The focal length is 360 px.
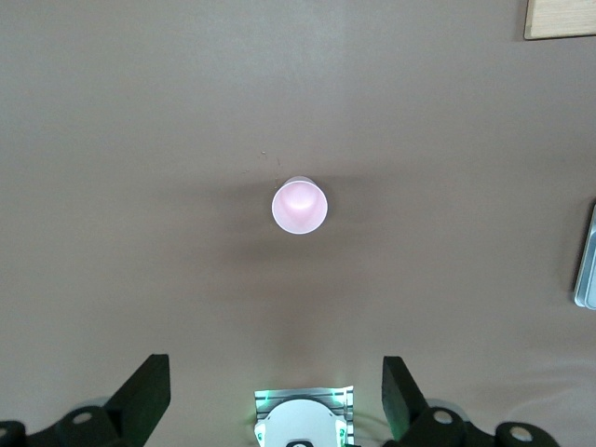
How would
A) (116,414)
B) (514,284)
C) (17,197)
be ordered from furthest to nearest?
(514,284), (17,197), (116,414)

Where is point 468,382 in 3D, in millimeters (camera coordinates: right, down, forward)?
(333, 307, 711)

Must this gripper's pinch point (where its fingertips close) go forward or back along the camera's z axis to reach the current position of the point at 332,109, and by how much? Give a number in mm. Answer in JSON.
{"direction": "forward", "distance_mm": 367}

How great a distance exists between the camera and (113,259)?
23.87 inches

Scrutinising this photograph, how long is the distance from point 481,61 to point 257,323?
1.808 feet

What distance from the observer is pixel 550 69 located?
1.695 feet

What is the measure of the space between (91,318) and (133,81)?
0.418 metres

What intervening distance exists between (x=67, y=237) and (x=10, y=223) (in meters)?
0.090

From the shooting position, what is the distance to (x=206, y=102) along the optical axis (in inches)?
20.64

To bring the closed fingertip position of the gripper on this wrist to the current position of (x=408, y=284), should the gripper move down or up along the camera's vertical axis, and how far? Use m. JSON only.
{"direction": "down", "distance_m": 0.038}

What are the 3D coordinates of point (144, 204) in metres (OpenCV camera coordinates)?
(-0.249, -0.037, 0.575)

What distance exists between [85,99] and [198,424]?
638mm

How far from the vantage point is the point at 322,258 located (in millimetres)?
614

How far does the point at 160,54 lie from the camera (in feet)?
1.642

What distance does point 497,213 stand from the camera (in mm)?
591

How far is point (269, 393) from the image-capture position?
71.1cm

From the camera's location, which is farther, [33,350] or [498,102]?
[33,350]

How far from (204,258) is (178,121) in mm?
223

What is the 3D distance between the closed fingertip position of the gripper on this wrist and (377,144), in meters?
0.448

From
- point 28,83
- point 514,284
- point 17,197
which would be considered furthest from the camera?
point 514,284

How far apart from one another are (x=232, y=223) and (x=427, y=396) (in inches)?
20.52

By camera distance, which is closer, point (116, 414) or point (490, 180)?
point (116, 414)

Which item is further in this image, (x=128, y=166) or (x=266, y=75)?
(x=128, y=166)

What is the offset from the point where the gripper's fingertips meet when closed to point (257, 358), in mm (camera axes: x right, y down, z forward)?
(-72, 187, 517)

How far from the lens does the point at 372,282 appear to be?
2.068 ft

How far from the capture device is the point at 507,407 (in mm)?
734

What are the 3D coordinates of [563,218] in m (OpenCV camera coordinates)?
(0.438, -0.015, 0.595)
